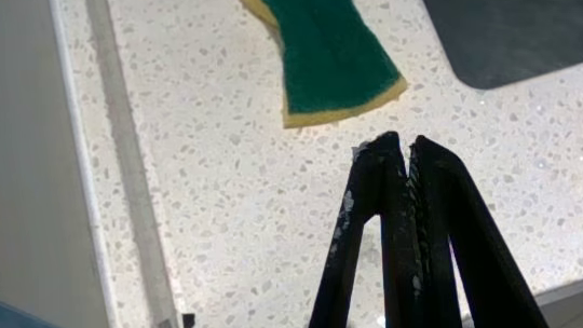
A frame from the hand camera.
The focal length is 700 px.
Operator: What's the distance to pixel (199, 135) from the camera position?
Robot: 341 mm
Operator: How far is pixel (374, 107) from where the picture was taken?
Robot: 335 mm
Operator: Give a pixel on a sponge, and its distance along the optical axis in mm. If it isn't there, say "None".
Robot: (315, 25), 347 mm
